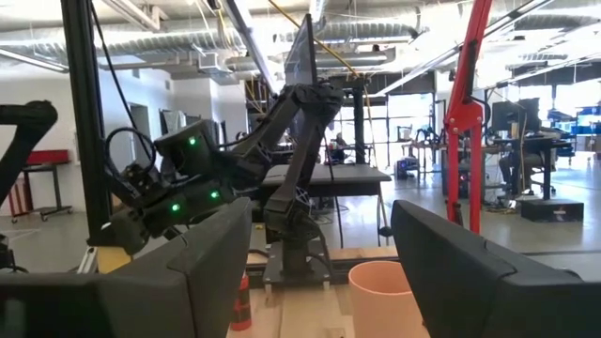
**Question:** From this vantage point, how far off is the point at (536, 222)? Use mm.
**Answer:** The camera is 3381 mm from the point at (536, 222).

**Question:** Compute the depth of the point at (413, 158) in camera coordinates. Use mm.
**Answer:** 5031 mm.

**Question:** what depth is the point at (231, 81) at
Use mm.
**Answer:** Maybe 5435 mm.

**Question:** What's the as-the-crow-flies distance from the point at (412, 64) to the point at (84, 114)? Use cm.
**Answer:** Close to 518.1 cm.

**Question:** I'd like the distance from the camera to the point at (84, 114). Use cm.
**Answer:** It's roughly 53.6 cm from the lens.

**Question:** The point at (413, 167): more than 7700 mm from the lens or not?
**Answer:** No

